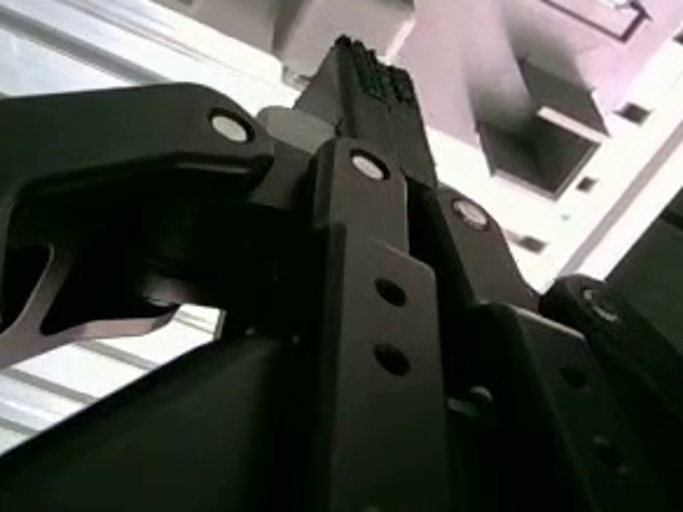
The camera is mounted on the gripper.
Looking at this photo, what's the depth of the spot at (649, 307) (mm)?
1602 millimetres from the camera.
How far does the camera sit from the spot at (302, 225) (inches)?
The camera is 4.5 inches from the spot at (302, 225).
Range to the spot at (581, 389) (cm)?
The depth is 9.7 centimetres.
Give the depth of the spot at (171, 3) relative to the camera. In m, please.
Estimated at 0.329 metres.
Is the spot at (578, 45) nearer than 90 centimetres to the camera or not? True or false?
True.
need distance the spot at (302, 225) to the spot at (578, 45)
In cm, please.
Roughly 29.8 centimetres.
